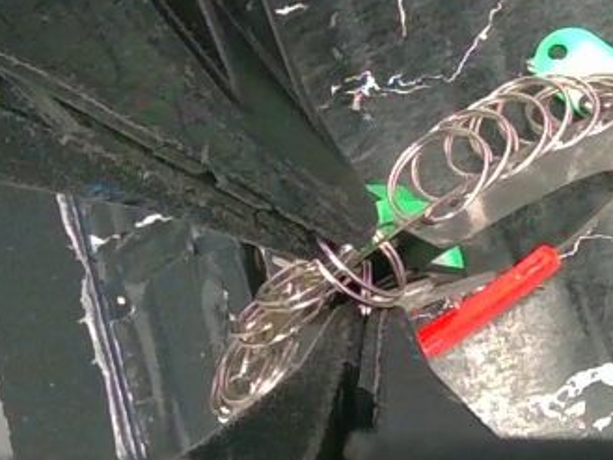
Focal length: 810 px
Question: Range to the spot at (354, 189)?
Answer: 0.143 meters

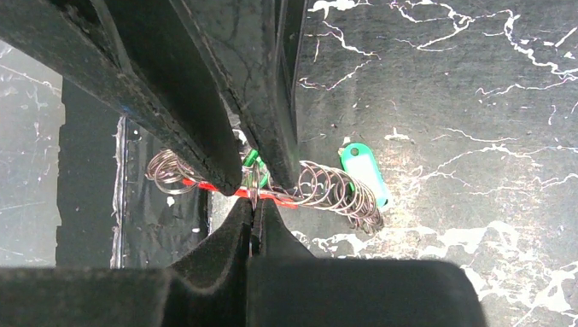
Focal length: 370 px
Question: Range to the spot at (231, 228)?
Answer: 0.106 meters

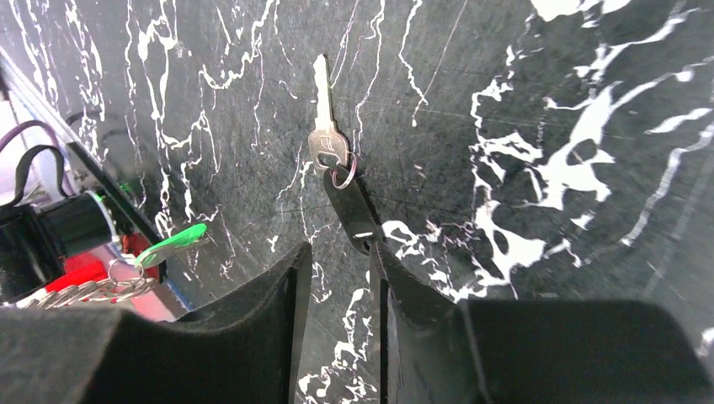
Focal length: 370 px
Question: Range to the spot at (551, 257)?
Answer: 0.128 meters

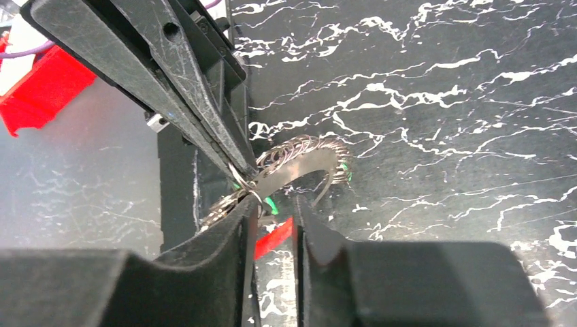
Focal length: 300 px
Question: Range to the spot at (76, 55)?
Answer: 0.145 meters

